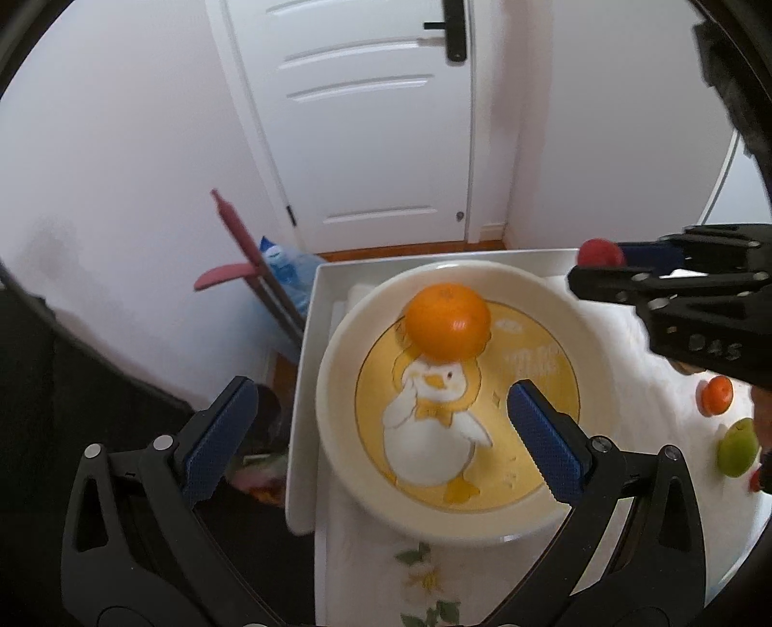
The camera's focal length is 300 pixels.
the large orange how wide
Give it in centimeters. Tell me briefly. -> Somewhere near 5.8 cm.
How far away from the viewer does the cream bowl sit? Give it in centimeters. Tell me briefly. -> The depth is 15.9 cm.
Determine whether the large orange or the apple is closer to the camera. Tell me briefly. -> The apple.
